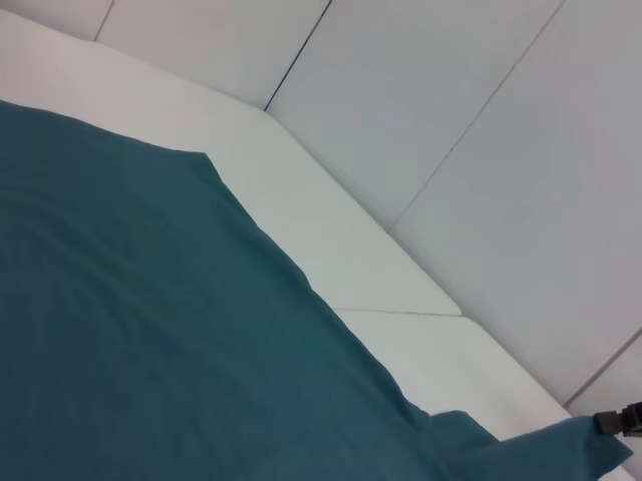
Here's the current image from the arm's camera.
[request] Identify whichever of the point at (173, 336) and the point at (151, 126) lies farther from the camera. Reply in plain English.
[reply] Out of the point at (173, 336) and the point at (151, 126), the one further from the camera is the point at (151, 126).
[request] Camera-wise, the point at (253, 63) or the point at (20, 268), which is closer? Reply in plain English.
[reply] Measured from the camera, the closer of the point at (253, 63) and the point at (20, 268) is the point at (20, 268).
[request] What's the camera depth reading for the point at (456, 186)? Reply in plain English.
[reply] From the viewpoint of this photo, the point at (456, 186) is 37.9 inches away.
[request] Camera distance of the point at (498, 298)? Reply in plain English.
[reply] The point at (498, 298) lies at roughly 35.9 inches from the camera.
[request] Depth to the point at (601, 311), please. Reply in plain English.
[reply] The distance between the lens and the point at (601, 311) is 32.2 inches.
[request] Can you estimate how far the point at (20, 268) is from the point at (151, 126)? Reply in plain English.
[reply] Measured in 3D, the distance from the point at (151, 126) to the point at (20, 268) is 15.6 inches.
